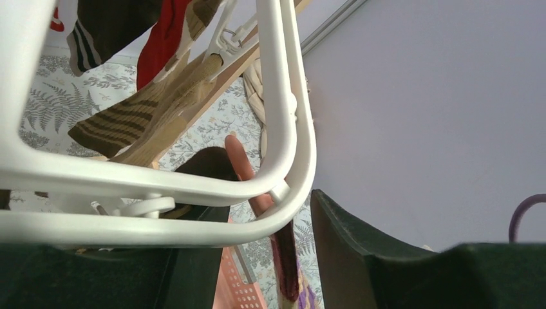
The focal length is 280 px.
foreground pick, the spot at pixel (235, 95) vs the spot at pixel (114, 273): spot at pixel (114, 273)
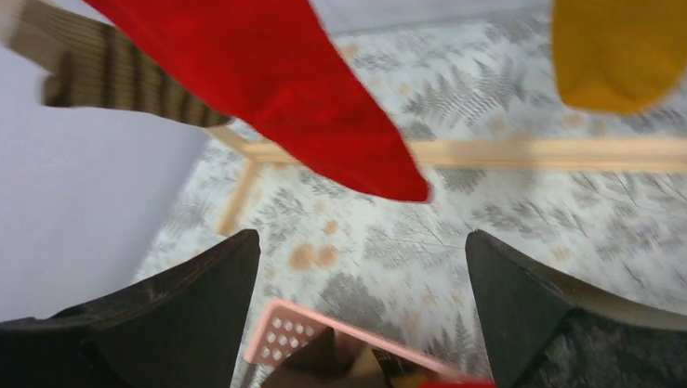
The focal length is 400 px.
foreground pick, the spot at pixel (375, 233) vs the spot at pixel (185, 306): spot at pixel (185, 306)
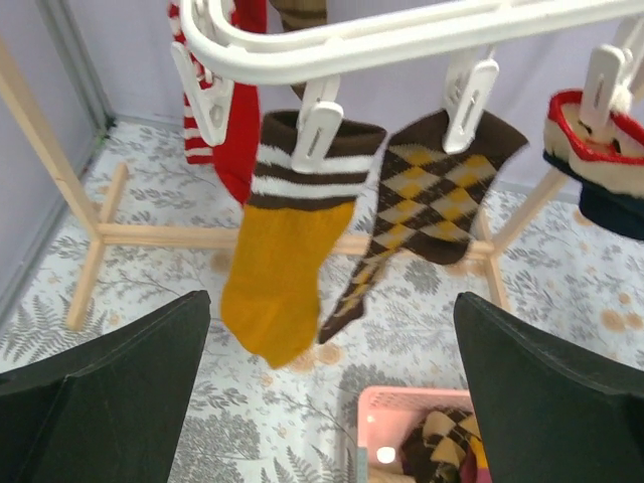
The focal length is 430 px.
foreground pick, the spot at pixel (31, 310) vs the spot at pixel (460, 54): spot at pixel (460, 54)
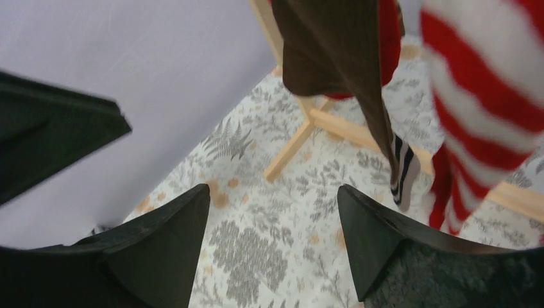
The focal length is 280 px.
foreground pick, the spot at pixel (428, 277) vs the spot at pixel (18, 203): spot at pixel (428, 277)
